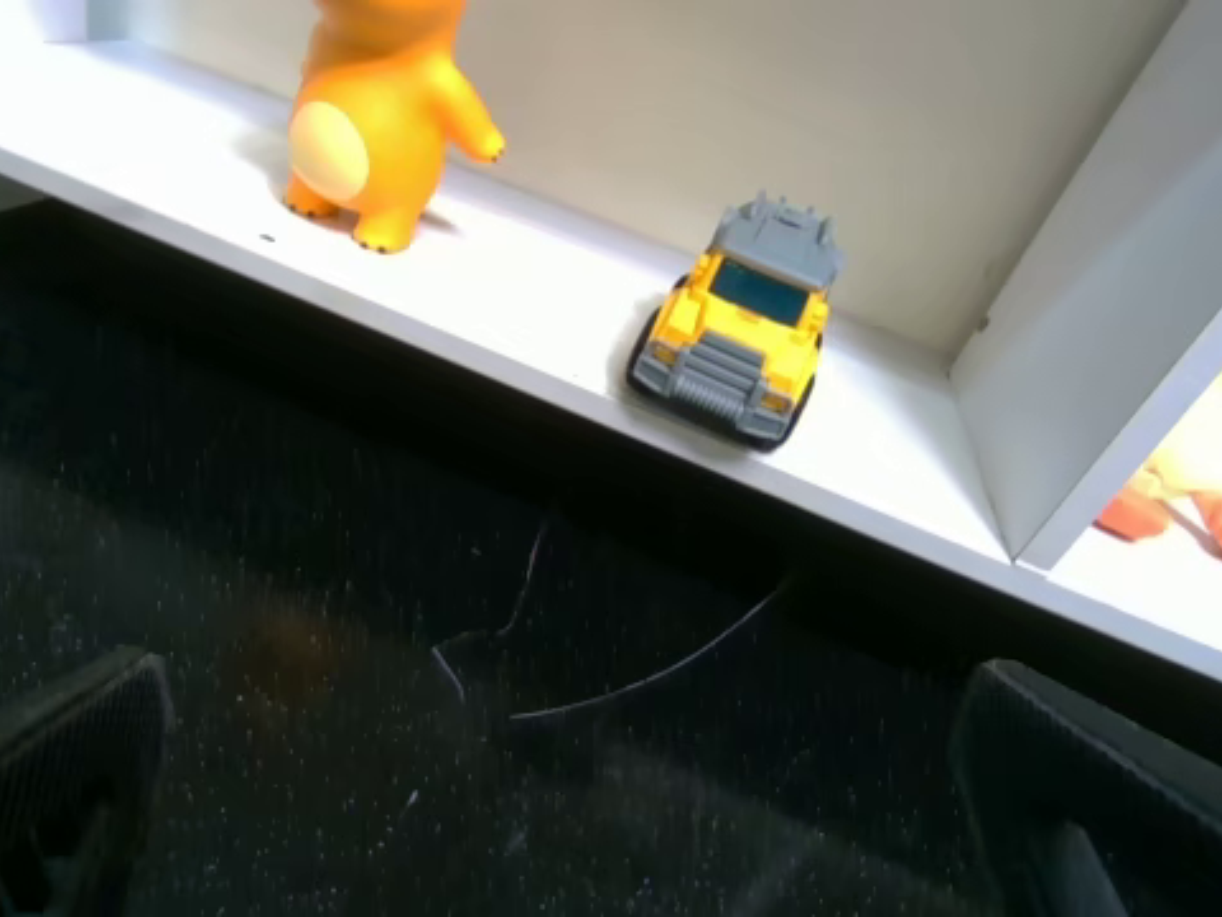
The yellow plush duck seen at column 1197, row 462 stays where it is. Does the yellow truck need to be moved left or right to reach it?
right
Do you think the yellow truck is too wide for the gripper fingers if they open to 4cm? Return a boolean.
true
